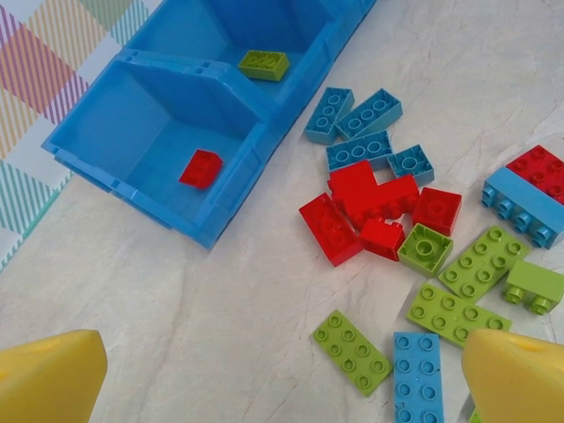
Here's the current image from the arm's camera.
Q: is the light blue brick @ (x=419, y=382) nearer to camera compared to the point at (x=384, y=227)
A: Yes.
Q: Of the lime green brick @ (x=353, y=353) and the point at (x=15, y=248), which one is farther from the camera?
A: The point at (x=15, y=248).
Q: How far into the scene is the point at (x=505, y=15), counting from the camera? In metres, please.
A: 0.390 metres.
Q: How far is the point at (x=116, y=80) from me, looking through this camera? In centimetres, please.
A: 45.8 centimetres.
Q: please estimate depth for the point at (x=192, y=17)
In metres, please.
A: 0.509 metres.
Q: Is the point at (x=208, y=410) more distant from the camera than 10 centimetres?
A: Yes.
